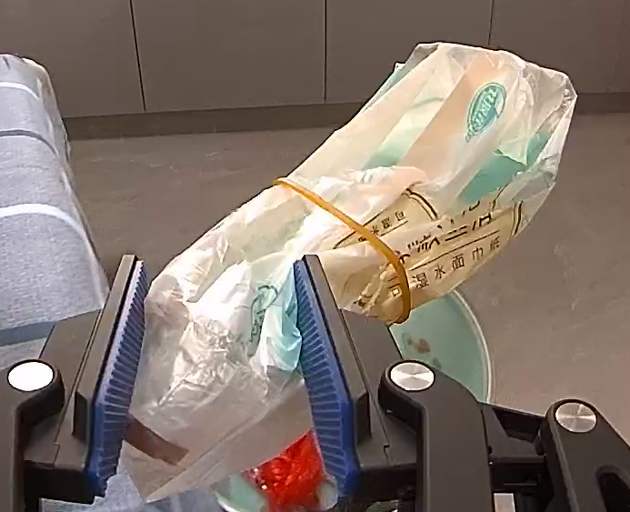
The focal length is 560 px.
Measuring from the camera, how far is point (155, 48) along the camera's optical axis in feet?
3.717

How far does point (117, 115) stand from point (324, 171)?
1213 millimetres

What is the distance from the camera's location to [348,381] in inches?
3.31

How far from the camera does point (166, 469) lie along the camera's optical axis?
10.7 centimetres

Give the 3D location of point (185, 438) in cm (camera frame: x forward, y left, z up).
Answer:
(10.4, 2.4, -3.7)

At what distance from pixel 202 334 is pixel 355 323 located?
29 mm

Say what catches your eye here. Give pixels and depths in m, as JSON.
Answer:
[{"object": "crumpled plastic bag", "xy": [359, 210], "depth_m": 0.142}, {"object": "green basin", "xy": [450, 337], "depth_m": 0.397}]

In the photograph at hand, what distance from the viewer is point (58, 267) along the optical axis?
266 mm

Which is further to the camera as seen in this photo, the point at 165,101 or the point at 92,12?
the point at 165,101

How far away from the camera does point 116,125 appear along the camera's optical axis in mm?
1255

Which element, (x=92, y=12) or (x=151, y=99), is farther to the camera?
(x=151, y=99)

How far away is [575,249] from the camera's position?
3.361ft

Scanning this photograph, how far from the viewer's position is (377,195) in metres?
0.144

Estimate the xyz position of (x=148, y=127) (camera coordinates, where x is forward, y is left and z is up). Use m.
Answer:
(1.267, 0.394, 0.301)

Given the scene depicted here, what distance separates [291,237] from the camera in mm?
135

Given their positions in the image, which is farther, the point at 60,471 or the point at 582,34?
the point at 582,34

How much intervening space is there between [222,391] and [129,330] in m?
0.021

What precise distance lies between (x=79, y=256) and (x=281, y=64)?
100.8 centimetres
